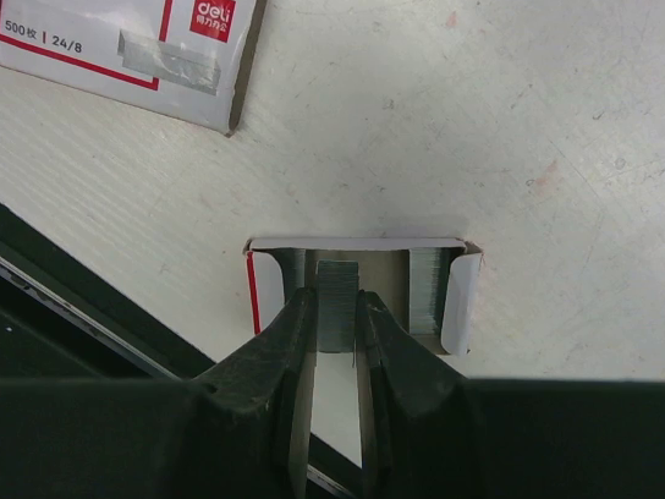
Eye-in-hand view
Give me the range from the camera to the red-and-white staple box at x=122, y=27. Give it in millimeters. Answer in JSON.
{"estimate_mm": 118}
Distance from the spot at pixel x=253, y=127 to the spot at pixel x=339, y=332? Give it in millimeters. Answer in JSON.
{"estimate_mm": 68}
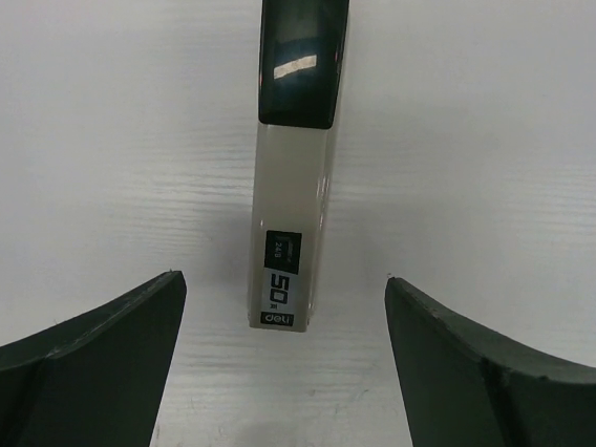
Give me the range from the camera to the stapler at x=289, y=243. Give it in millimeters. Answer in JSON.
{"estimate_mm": 153}
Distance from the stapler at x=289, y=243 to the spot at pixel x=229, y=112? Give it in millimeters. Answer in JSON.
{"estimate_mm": 74}
